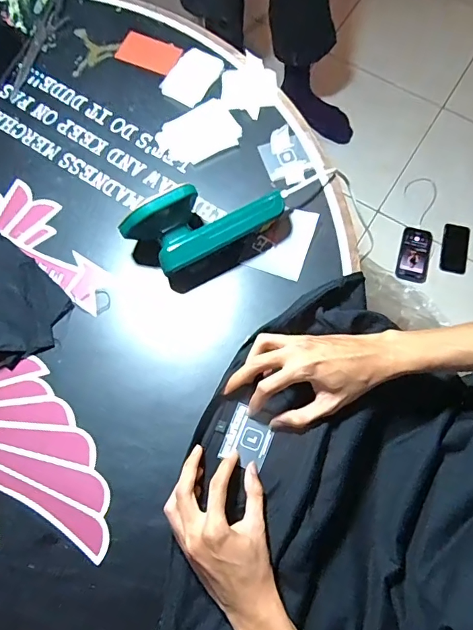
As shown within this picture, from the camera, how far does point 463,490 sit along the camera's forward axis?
42.9 centimetres

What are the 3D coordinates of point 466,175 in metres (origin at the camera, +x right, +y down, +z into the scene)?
(0.640, -0.378, 1.247)

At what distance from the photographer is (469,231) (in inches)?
46.05

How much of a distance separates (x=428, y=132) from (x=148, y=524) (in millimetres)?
1306

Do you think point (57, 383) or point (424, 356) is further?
point (57, 383)

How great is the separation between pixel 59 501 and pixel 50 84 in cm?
56.9

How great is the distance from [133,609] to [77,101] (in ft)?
2.145

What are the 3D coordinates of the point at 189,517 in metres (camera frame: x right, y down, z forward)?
(-0.046, 0.200, 0.401)

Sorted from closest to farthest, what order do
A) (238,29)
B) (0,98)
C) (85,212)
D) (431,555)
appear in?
(431,555) → (85,212) → (0,98) → (238,29)

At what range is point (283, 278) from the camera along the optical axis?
1.769ft

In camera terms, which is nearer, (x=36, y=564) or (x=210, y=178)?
(x=36, y=564)

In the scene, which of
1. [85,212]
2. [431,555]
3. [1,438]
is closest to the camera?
[431,555]

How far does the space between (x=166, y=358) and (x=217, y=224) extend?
169 mm

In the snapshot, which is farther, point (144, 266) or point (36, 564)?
point (144, 266)

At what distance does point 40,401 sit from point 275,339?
28.3cm

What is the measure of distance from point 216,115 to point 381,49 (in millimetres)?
996

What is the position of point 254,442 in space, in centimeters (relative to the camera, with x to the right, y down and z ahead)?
(2.0, 14.3, 46.2)

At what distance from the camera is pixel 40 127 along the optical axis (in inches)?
24.79

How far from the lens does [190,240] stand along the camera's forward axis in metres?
0.516

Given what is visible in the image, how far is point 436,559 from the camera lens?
16.13 inches

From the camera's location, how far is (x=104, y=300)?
0.534 m

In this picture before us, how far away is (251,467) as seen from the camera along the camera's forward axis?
444mm

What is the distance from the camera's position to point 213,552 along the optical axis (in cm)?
37.7
